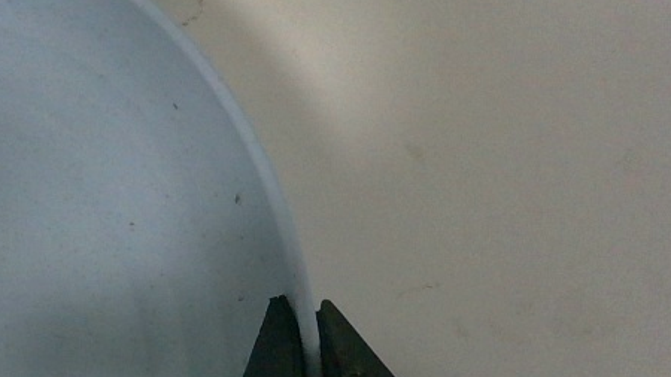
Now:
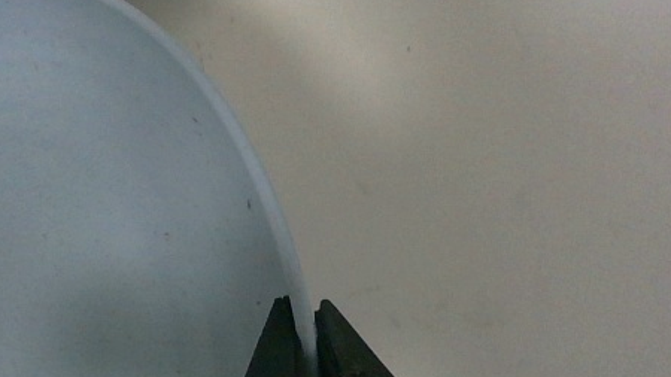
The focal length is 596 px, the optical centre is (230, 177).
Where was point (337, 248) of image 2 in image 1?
[383, 232]
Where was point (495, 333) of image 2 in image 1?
[598, 344]
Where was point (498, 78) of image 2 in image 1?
[593, 5]
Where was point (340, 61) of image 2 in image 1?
out of view
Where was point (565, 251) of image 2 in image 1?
out of view
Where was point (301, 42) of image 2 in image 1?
out of view
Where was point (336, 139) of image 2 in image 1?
[378, 88]
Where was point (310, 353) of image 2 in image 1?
on the gripper
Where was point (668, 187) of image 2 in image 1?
out of view
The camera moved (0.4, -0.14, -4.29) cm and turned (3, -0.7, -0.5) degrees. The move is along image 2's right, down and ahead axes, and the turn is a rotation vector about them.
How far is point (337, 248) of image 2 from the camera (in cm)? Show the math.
Same point in image 1: (383, 232)
Lens distortion: small
With the camera's turn undone = (383, 232) rotated by (-3, 0.7, 0.5) degrees = (391, 265)
Shift in x = 391 - 337 = 54 px
Pixels from centre = 391 - 230 = 161 px
Depth = (focal length * move right - pixels from centre * move ahead) / shift = (596 * 0.4 - 161 * (-4.29)) / 54 = (238.4 - (-690.69)) / 54 = 929.09 / 54 = 17.2 cm
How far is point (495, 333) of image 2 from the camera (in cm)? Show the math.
Same point in image 1: (598, 344)
Lens distortion: small
With the camera's turn undone = (598, 344) rotated by (-3, 0.7, 0.5) degrees = (613, 383)
Shift in x = 613 - 495 = 118 px
Pixels from centre = 613 - 230 = 383 px
Depth = (focal length * move right - pixels from centre * move ahead) / shift = (596 * 0.4 - 383 * (-4.29)) / 118 = (238.4 - (-1643.07)) / 118 = 1881.47 / 118 = 15.9 cm
